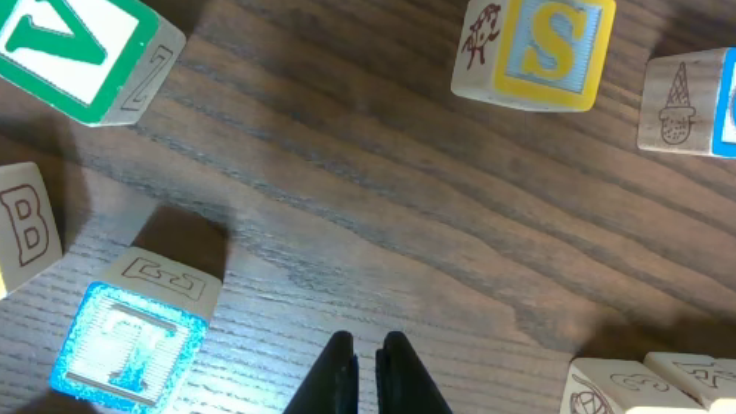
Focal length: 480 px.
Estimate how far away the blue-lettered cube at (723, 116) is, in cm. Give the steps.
True span ≈ 2.9 cm
Edge pixels: (720, 155), (731, 49)
Apparent span = √((731 − 720)² + (155 − 49)²) = 107 px
Depth = focal length × true span ÷ apparent span = 480 × 2.9 ÷ 107 = 13.0 cm
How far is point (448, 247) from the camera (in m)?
0.159
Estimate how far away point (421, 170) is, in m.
0.153
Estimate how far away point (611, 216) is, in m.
0.166
